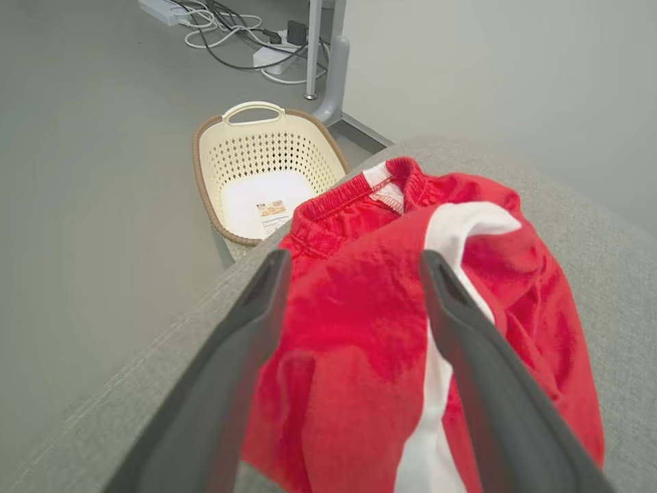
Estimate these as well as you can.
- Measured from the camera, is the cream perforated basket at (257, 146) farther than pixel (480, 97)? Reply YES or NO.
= YES
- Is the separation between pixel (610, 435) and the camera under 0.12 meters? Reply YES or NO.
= NO
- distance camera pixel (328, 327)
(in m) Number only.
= 0.15
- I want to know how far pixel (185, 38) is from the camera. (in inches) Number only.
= 44
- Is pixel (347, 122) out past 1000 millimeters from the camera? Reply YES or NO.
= NO
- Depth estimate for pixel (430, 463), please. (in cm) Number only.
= 12
